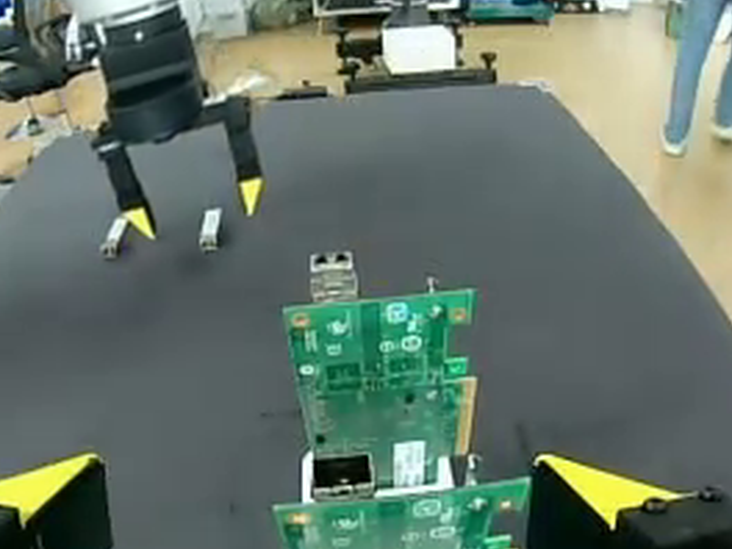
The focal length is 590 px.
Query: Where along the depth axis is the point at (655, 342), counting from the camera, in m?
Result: About 0.36 m.
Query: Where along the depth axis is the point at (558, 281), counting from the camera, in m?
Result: About 0.42 m.
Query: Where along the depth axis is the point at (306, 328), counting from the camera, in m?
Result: About 0.20 m.
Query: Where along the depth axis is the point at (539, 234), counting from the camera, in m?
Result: About 0.47 m.
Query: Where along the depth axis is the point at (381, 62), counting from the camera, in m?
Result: About 2.37 m.
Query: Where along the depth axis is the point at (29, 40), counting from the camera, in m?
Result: About 1.95 m.
